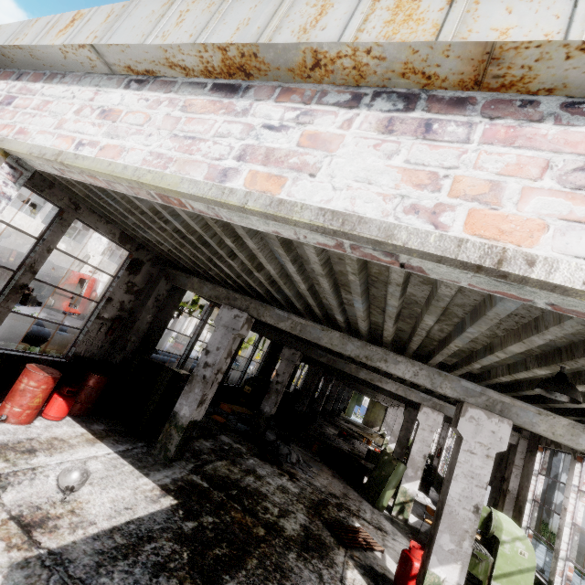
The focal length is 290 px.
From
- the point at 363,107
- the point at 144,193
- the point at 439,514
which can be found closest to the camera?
the point at 363,107

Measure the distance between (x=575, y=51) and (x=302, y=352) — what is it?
12.5 m

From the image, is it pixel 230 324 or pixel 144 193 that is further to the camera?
pixel 230 324

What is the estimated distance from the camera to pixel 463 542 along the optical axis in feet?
16.5

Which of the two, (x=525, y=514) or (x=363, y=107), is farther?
(x=525, y=514)

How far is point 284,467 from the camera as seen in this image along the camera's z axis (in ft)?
33.2

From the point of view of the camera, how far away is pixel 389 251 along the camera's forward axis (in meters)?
1.55

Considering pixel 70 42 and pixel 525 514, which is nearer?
pixel 70 42

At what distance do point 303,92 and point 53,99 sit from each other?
104 inches

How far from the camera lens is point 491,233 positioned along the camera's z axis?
1.32m

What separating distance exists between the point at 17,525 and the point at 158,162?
4.85 metres

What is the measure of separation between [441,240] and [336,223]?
51 cm

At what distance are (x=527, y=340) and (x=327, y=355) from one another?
381 inches

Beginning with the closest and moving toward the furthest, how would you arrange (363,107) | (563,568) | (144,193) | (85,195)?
1. (363,107)
2. (144,193)
3. (85,195)
4. (563,568)

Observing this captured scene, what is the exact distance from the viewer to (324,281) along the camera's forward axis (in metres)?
4.42

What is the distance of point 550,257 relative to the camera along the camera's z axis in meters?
1.21

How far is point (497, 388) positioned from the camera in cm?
632

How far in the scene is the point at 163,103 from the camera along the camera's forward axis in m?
2.36

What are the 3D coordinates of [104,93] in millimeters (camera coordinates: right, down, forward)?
(-1705, -1804, 2654)

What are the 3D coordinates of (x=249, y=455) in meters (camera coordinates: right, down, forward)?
(-1.44, 5.41, 9.70)

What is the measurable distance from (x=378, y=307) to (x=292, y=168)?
12.2 ft

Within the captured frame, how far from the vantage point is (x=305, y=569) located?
17.5ft

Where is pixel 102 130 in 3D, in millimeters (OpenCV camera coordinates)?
(-1587, -1357, 2447)
